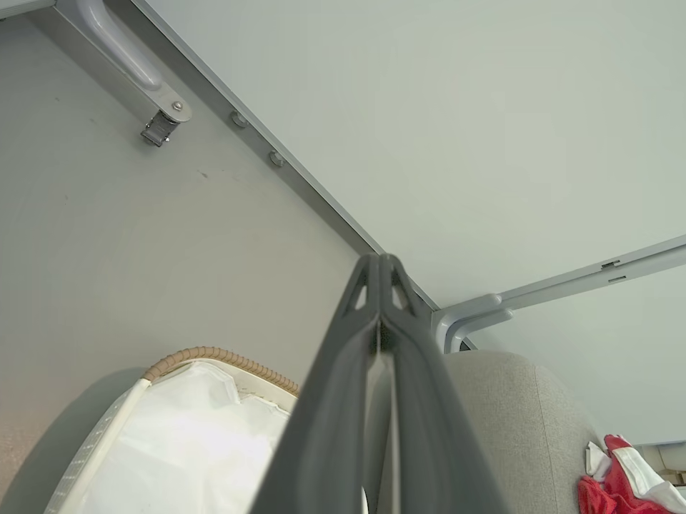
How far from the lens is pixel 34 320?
0.393m

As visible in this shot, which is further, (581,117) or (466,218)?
(466,218)

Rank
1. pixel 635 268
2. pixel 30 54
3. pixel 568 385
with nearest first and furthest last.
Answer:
pixel 30 54 < pixel 635 268 < pixel 568 385

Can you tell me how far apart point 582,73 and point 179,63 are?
69.5cm

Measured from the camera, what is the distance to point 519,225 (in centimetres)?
67.4

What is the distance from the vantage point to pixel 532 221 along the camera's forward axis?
0.660 meters

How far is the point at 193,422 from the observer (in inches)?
16.34

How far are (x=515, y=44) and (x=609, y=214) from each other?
1.205 feet

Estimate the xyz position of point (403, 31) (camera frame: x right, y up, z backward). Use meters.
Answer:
(0.087, 0.328, -0.486)

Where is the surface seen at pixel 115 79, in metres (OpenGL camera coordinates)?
(-0.361, 0.283, -0.558)

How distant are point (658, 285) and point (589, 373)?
0.401 m

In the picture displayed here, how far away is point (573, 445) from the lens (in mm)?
498

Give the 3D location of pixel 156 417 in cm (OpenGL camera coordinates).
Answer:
(-19.5, -16.9, -37.8)

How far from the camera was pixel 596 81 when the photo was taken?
0.462 m

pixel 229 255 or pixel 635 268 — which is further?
pixel 635 268

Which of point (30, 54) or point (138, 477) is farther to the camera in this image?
point (30, 54)

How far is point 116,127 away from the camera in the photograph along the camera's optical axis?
537mm

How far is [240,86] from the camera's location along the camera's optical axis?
2.015 feet

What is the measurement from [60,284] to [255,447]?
1.011 ft

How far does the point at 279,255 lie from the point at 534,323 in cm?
67.0

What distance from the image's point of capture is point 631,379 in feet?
3.079

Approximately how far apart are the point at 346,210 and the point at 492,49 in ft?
1.320

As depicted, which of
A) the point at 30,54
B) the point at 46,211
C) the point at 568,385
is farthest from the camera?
the point at 568,385
